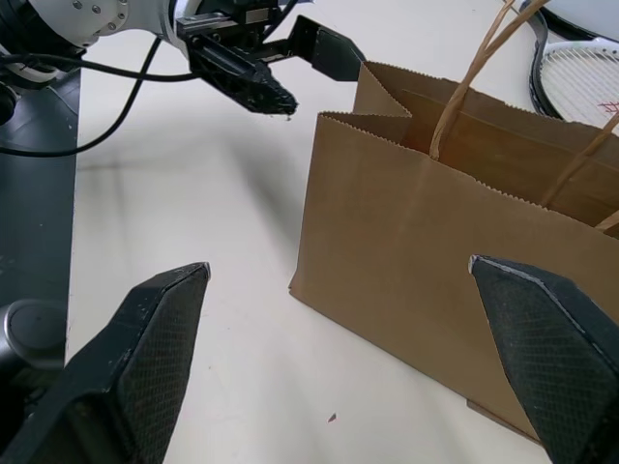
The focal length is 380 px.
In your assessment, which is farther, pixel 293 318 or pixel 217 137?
pixel 217 137

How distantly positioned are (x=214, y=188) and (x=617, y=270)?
293 millimetres

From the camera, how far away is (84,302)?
28.1cm

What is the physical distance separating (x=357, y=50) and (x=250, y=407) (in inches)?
9.86

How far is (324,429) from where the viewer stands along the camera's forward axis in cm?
23.3

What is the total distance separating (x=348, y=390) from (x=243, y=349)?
7.6cm

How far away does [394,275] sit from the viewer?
20.7 centimetres

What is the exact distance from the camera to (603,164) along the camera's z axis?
206 millimetres

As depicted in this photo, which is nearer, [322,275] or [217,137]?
[322,275]

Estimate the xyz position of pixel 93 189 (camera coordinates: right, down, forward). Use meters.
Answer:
(-0.191, -0.038, 0.342)

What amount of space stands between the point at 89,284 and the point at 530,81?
54.0cm

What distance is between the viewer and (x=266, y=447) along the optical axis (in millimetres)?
226

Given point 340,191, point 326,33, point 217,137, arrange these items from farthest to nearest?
point 217,137 > point 326,33 > point 340,191

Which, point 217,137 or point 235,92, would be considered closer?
point 235,92

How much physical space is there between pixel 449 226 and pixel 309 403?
0.147m

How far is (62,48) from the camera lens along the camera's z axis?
0.890 ft

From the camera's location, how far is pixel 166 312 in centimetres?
7.3

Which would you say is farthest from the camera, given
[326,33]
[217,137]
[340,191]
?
[217,137]

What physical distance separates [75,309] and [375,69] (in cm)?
26.7

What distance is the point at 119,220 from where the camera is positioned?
32.4 centimetres

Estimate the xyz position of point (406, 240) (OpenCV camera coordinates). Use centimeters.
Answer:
(5.0, 0.4, 18.7)

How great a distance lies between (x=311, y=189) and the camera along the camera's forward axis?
200 mm

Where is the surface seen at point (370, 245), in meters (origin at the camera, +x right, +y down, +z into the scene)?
(0.035, 0.007, 0.202)
